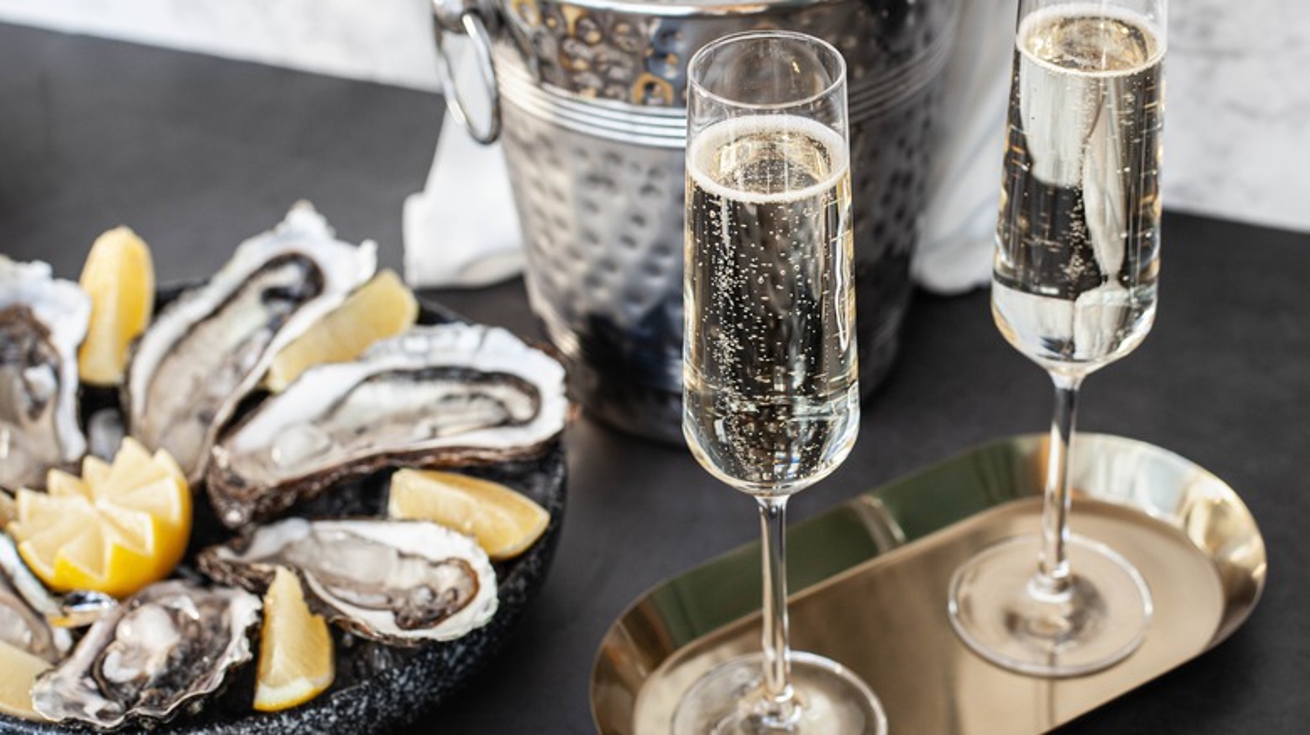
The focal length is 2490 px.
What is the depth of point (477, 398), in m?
0.833
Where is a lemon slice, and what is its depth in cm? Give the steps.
Location: (469, 509)
Endpoints: (392, 485), (544, 531)
Size in pixels = √((544 − 392)² + (531 − 485)²) = 159 px
True size ≈ 5.0 cm
Distance from the camera = focal length × true size / size in pixels = 2490 × 5.0 / 159 = 78.3 cm
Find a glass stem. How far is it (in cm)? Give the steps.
Location: (776, 618)
Endpoints: (773, 499), (778, 729)
Size in pixels = √((778 − 773)² + (729 − 499)²) = 230 px
True size ≈ 6.9 cm
Distance from the camera = focal length × true size / size in pixels = 2490 × 6.9 / 230 = 74.7 cm
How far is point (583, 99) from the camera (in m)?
0.805
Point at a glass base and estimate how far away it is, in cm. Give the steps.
Location: (1048, 616)
Endpoints: (949, 603), (1149, 616)
Size in pixels = √((1149 − 949)² + (616 − 603)²) = 200 px
True size ≈ 6.4 cm
Distance from the camera = focal length × true size / size in pixels = 2490 × 6.4 / 200 = 79.7 cm
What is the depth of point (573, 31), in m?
0.789
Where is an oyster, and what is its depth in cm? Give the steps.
Location: (392, 418)
Endpoints: (207, 475), (563, 368)
Size in pixels = √((563 − 207)² + (475 − 368)²) = 372 px
True size ≈ 12.3 cm
Distance from the camera = focal length × true size / size in pixels = 2490 × 12.3 / 372 = 82.3 cm
